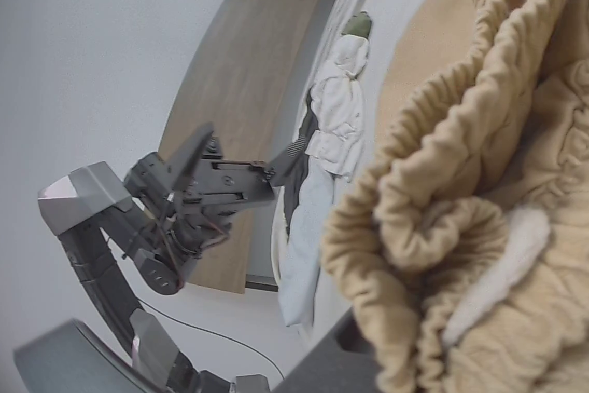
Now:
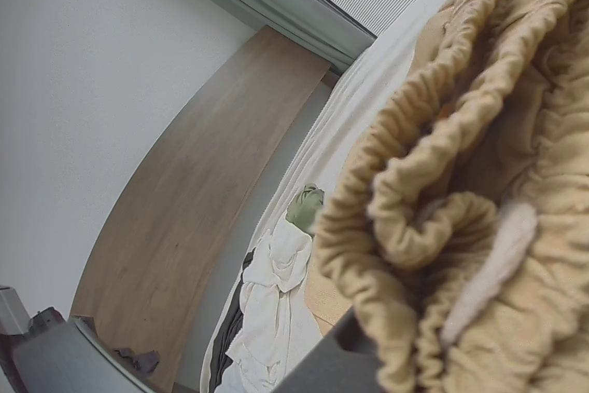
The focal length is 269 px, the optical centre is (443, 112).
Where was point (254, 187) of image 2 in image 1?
[290, 76]
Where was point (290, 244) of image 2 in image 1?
[351, 43]
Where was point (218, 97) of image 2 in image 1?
[239, 8]
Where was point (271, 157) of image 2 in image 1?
[299, 49]
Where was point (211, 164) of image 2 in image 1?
[248, 64]
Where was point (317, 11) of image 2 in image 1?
out of view
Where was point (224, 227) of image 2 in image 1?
[270, 113]
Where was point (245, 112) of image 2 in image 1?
[267, 16]
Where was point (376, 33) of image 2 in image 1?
out of view
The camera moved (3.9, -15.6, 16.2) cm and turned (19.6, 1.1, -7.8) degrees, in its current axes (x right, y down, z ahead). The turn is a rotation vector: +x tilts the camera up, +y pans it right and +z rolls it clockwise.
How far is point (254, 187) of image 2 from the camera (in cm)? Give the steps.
Same point in image 1: (290, 76)
Lens distortion: too large to triangulate
Depth by eye: about 82.9 cm
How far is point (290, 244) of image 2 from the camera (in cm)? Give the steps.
Same point in image 1: (351, 43)
Lens distortion: too large to triangulate
Depth by eye: about 30.4 cm
